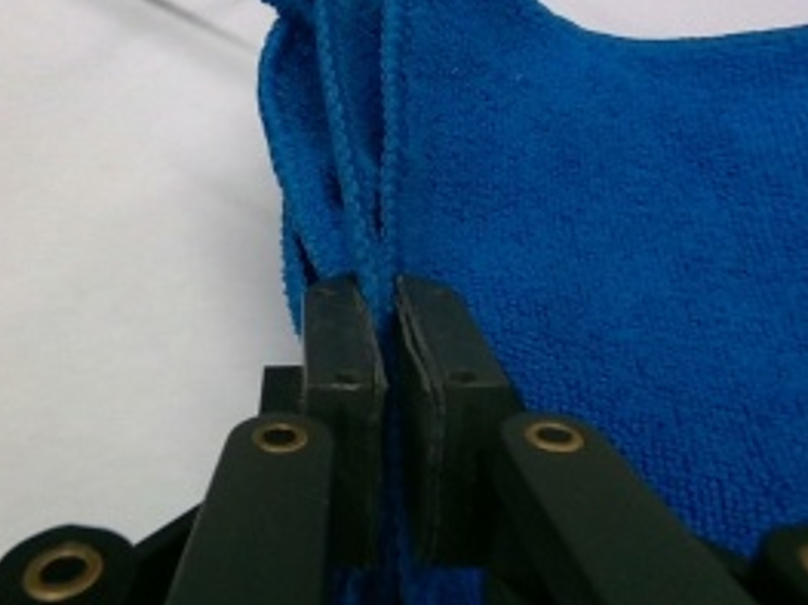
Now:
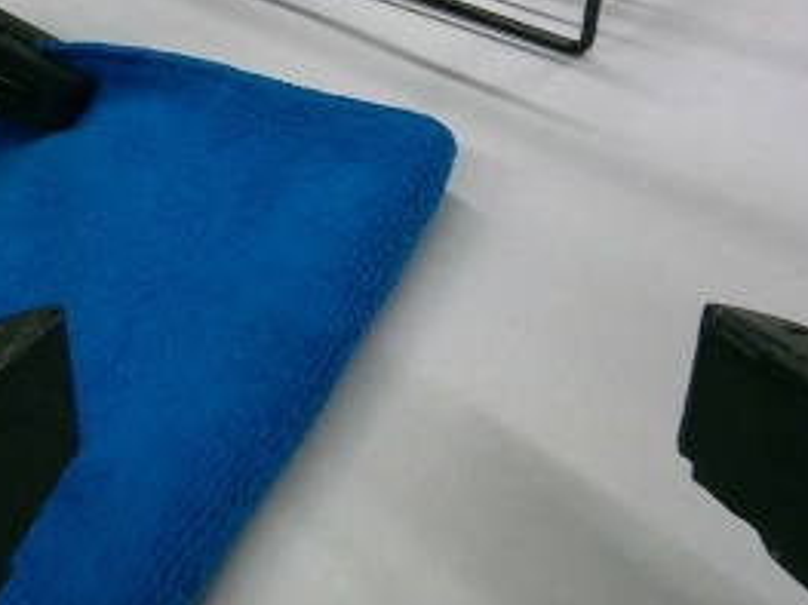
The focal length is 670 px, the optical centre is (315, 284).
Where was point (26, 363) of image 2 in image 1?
on the gripper
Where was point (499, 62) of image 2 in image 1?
out of view
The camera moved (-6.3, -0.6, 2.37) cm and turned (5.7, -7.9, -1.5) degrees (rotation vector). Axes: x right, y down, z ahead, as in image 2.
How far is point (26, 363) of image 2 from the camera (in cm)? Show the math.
Match in image 1: it moves with the camera, so can't triangulate
Depth by eye: about 7.8 cm
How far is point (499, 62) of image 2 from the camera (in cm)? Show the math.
Match in image 1: out of view, so can't triangulate
Depth by eye: about 21.2 cm
